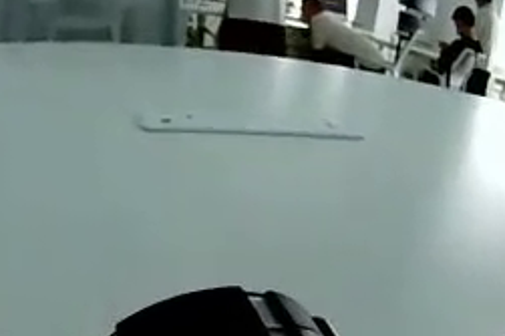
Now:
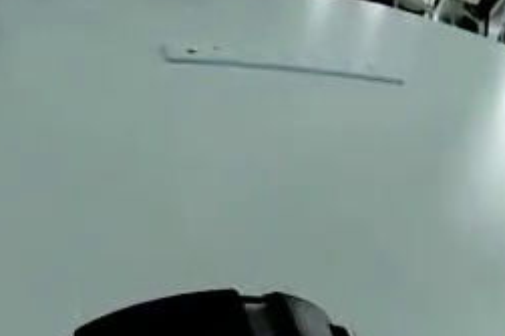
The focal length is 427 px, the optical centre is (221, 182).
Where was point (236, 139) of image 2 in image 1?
[213, 198]
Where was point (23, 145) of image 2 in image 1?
[13, 208]
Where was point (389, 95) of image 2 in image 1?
[354, 150]
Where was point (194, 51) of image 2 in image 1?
[168, 120]
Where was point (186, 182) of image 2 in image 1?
[169, 237]
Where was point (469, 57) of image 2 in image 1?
[432, 109]
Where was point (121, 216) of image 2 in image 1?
[112, 269]
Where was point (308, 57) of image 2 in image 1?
[275, 120]
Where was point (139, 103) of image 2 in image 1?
[120, 169]
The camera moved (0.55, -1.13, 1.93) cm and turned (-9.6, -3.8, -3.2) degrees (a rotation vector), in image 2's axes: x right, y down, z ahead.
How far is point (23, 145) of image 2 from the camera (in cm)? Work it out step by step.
In image 1: (13, 208)
Lens distortion: too large to triangulate
Estimated depth ≈ 25.5 cm
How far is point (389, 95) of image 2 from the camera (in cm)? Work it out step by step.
In image 1: (354, 150)
Lens distortion: too large to triangulate
Estimated depth ≈ 44.0 cm
